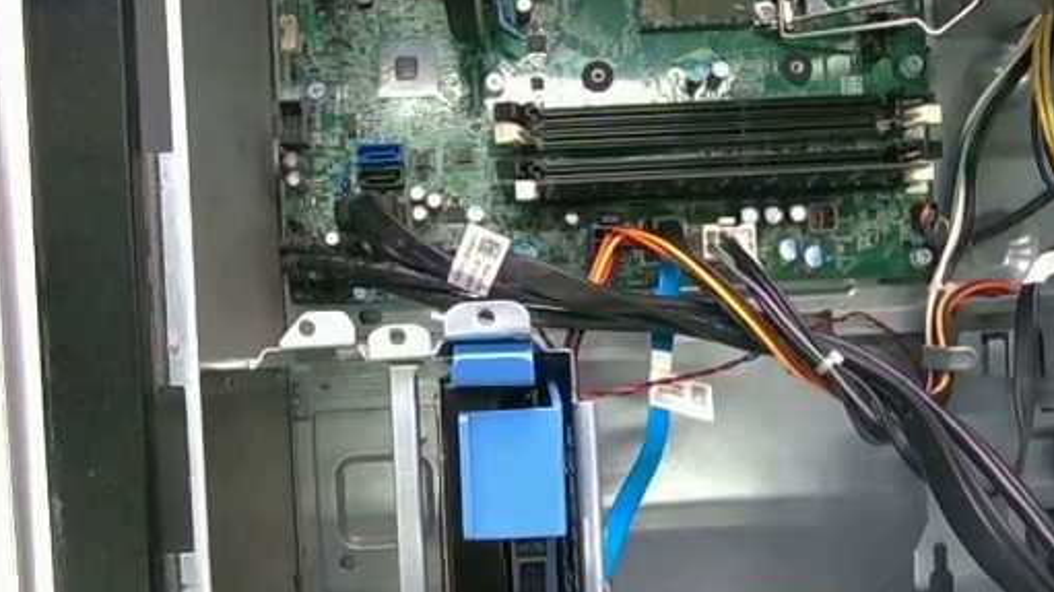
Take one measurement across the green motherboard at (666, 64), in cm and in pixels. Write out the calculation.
Physical size ≈ 24.1 cm
Opposite edges: (277, 64), (925, 64)
Size in pixels = 925 − 277 = 648 px
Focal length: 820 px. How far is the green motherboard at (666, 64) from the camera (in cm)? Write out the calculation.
Distance from the camera = focal length × physical size ÷ size in pixels = 820 × 24.1 ÷ 648 = 30.5 cm
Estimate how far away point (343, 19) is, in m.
0.303
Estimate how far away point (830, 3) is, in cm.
30.3
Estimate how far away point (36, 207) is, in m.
0.148
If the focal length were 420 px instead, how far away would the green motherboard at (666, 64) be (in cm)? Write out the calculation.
Distance from the camera = focal length × physical size ÷ size in pixels = 420 × 24.1 ÷ 648 = 15.6 cm
